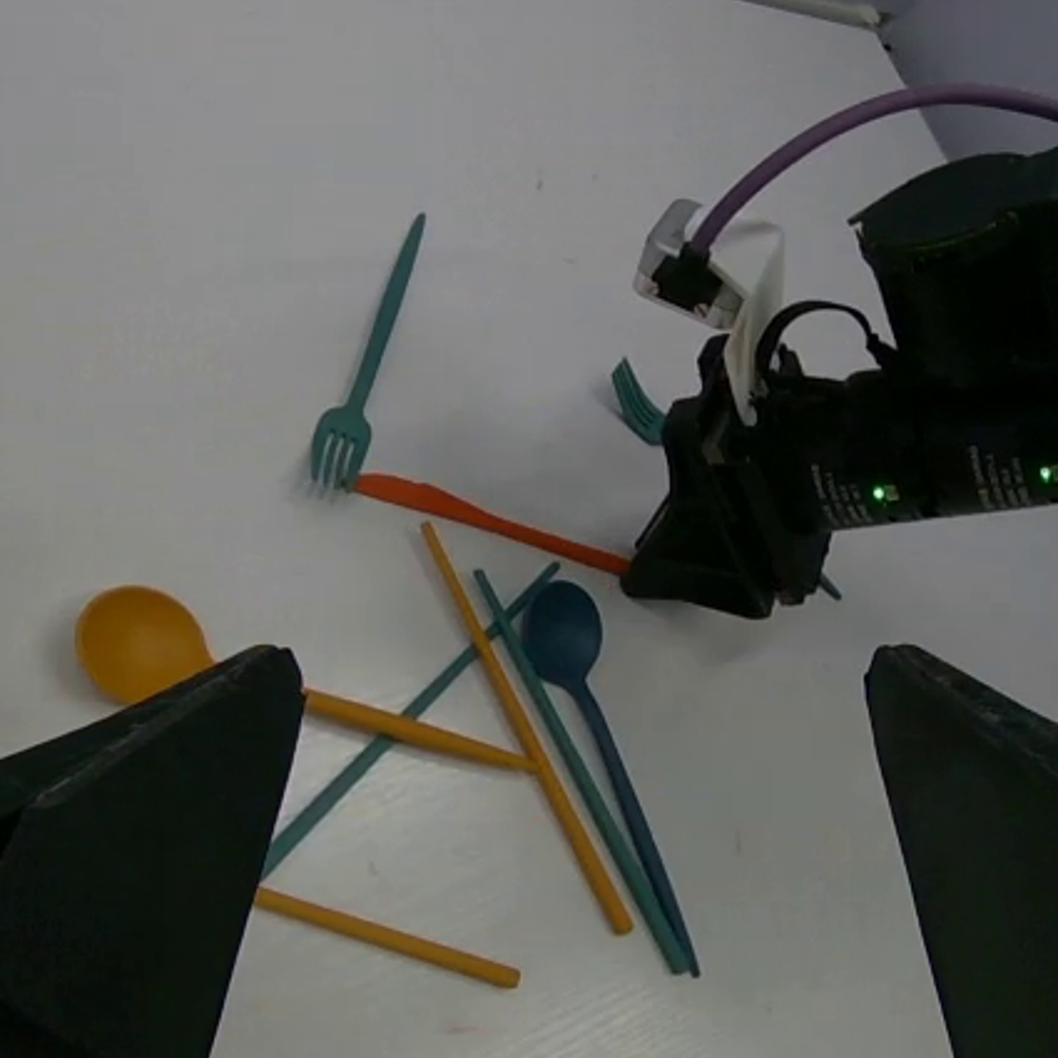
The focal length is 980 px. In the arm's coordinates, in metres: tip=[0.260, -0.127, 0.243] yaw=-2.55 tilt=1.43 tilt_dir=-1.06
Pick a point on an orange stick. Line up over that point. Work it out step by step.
Orange stick: pixel (558, 802)
Spot straight below the gripper: (254, 903)
Error right in the image ≈ 0.111 m
Error up in the image ≈ 0.049 m
Image right, in the arm's axes = (cos(yaw), sin(yaw)) = (cos(-2.55), sin(-2.55)) = (-0.830, -0.558)
Image up, in the arm's axes = (-sin(yaw), cos(yaw)) = (0.558, -0.830)
Move = error right × image right + error up × image up = 0.111 × (-0.830, -0.558) + 0.049 × (0.558, -0.830) = (-0.065, -0.103) m
Goal = tip + move = (0.260, -0.127) + (-0.065, -0.103) = (0.195, -0.230) m
Distance to move = √((-0.065)² + (-0.103)²) = 0.122 m
Lined up already (within 0.02 m)? 0.122 ≥ 0.02, so no
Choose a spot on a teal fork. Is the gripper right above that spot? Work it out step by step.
Teal fork: pixel (344, 431)
Spot straight below the gripper: (254, 903)
Error right in the image ≈ 0.002 m
Error up in the image ≈ 0.190 m
Image right, in the arm's axes = (cos(yaw), sin(yaw)) = (cos(-2.55), sin(-2.55)) = (-0.830, -0.558)
Image up, in the arm's axes = (-sin(yaw), cos(yaw)) = (0.558, -0.830)
Move = error right × image right + error up × image up = 0.002 × (-0.830, -0.558) + 0.190 × (0.558, -0.830) = (0.104, -0.159) m
Goal = tip + move = (0.260, -0.127) + (0.104, -0.159) = (0.364, -0.286) m
Distance to move = √(0.104² + (-0.159)²) = 0.190 m
Lined up (within 0.02 m)? 0.190 ≥ 0.02, so no
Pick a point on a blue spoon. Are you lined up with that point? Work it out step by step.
Blue spoon: pixel (558, 618)
Spot straight below the gripper: (254, 903)
Error right in the image ≈ 0.104 m
Error up in the image ≈ 0.126 m
Image right, in the arm's axes = (cos(yaw), sin(yaw)) = (cos(-2.55), sin(-2.55)) = (-0.830, -0.558)
Image up, in the arm's axes = (-sin(yaw), cos(yaw)) = (0.558, -0.830)
Move = error right × image right + error up × image up = 0.104 × (-0.830, -0.558) + 0.126 × (0.558, -0.830) = (-0.016, -0.163) m
Goal = tip + move = (0.260, -0.127) + (-0.016, -0.163) = (0.244, -0.290) m
Distance to move = √((-0.016)² + (-0.163)²) = 0.164 m
Lined up (within 0.02 m)? 0.164 ≥ 0.02, so no
